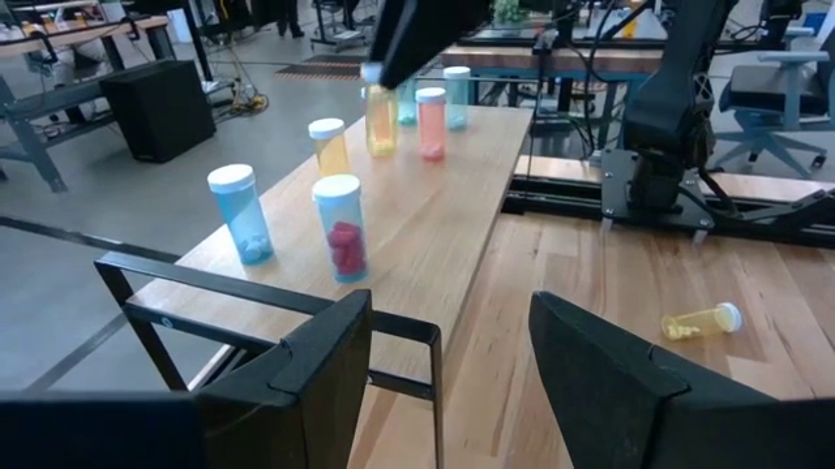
with the blue-filled bottle located at column 230, row 177 as reference, is the yellow bottle located at column 375, row 99 up or down in the image
Answer:
up
In which horizontal direction in the image should the gripper be moved to increase its clearance from the yellow bottle located at column 375, row 99?
Answer:
right
From the camera's viewpoint, is the gripper to the left of the blue-filled bottle located at column 230, row 177?
Answer:
No.
